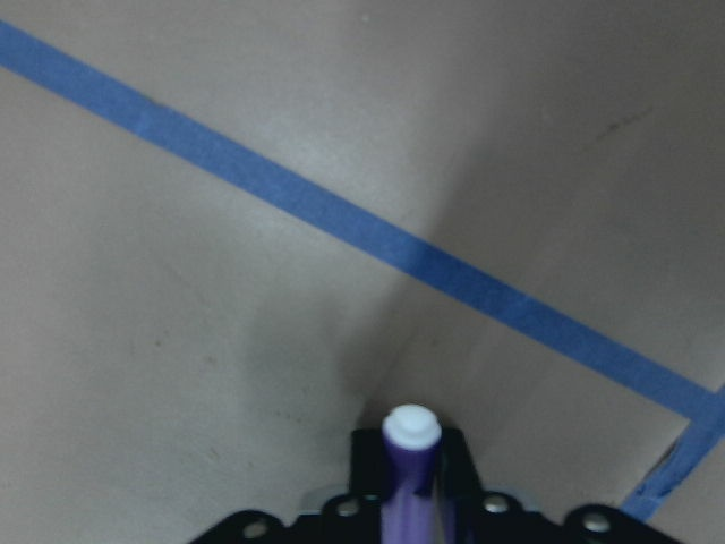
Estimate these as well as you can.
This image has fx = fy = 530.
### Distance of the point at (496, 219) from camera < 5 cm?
nope

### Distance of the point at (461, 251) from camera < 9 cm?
nope

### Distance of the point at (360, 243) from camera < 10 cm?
nope

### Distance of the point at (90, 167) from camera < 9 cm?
nope

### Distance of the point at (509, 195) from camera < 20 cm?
yep

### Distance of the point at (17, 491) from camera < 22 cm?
yep

